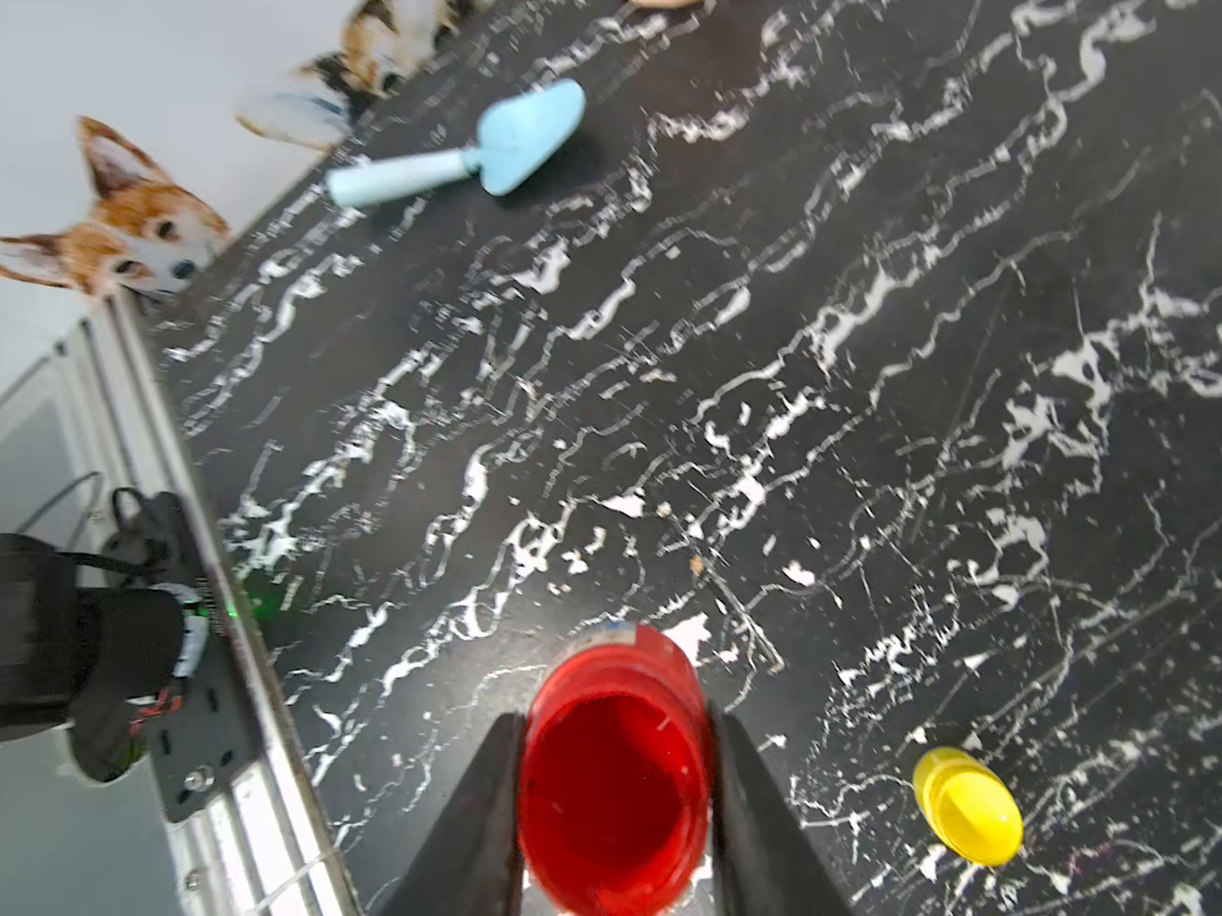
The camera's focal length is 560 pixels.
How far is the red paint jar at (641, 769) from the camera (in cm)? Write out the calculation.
Actual size ≈ 2.9 cm
Edge pixels: (519, 769), (717, 769)
Size in the image = 717 - 519 = 198 px
Distance = focal length * actual size / size in the image = 560 * 2.9 / 198 = 8.2 cm
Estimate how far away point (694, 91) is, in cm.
37.9
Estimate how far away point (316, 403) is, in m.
0.40
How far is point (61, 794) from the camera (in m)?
0.37
